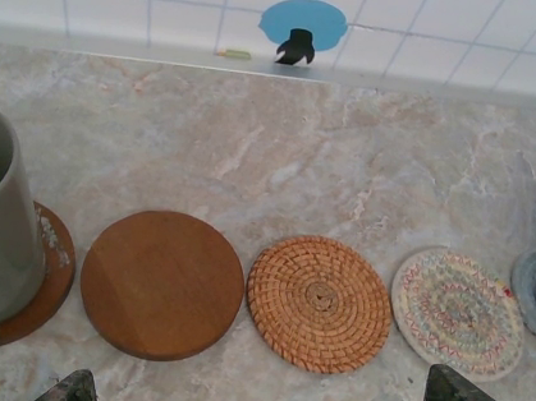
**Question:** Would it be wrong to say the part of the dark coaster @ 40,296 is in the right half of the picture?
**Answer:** yes

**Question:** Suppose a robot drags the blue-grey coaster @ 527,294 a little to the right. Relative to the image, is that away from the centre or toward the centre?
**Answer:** away from the centre

